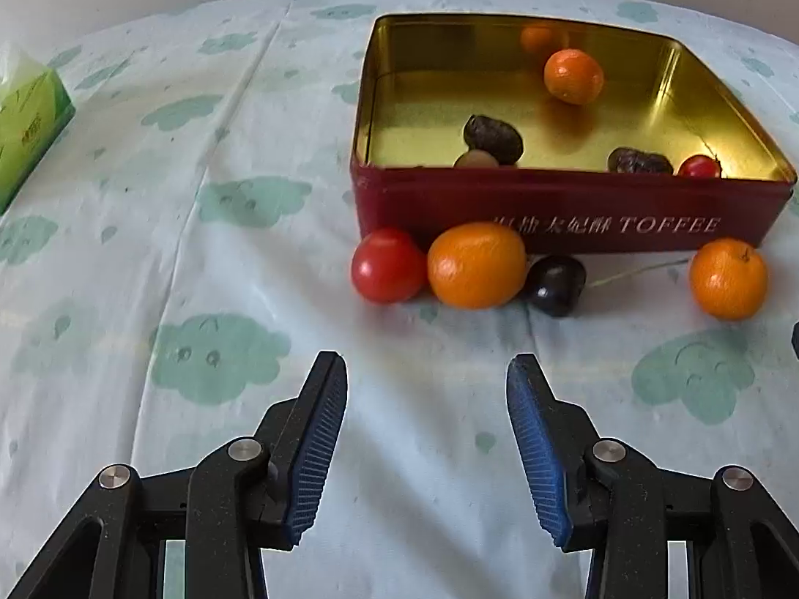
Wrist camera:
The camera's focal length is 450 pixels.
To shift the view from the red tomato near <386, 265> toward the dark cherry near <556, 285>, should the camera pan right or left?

right

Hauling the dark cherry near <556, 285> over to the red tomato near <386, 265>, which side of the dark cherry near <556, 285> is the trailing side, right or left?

right

